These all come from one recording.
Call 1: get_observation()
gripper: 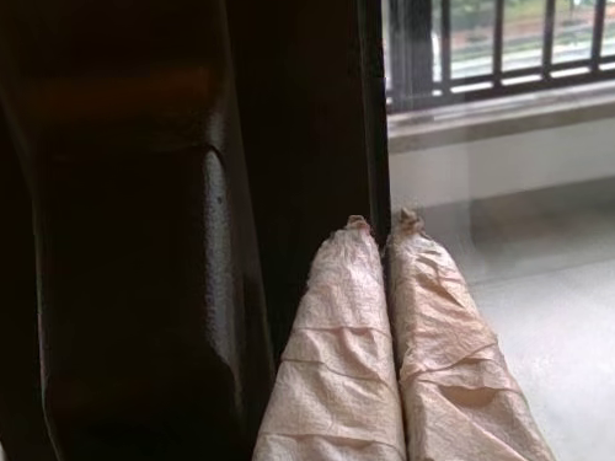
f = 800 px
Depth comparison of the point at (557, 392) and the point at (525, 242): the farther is the point at (525, 242).
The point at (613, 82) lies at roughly 2.31 meters from the camera.
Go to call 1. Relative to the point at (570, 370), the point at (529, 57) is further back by 0.56 meters.
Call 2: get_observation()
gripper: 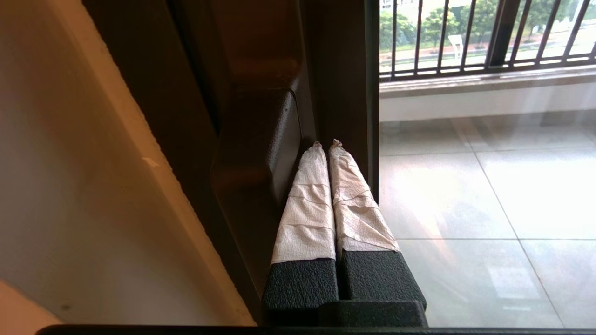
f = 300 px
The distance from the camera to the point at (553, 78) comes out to 1.82 meters.
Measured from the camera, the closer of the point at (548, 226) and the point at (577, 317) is the point at (577, 317).
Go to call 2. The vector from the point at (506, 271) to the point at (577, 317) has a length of 0.24 meters.
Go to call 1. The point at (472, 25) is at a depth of 2.26 meters.
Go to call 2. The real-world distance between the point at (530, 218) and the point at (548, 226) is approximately 0.07 meters.
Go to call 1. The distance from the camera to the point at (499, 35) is 2.27 meters.
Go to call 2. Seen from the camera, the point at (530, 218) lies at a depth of 1.44 meters.
